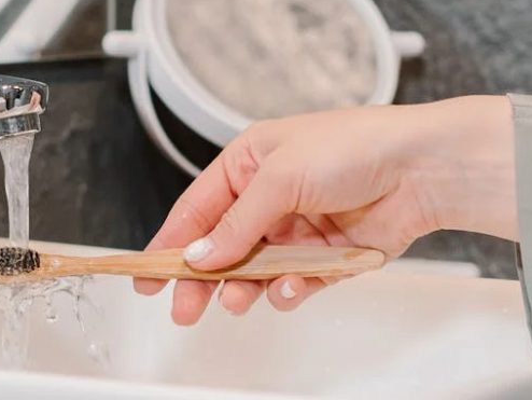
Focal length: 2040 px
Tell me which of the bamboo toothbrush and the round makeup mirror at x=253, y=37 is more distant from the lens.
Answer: The round makeup mirror
